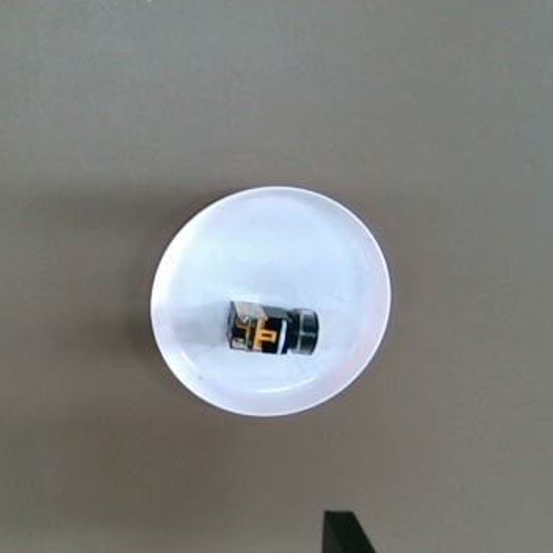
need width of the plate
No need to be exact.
185 millimeters
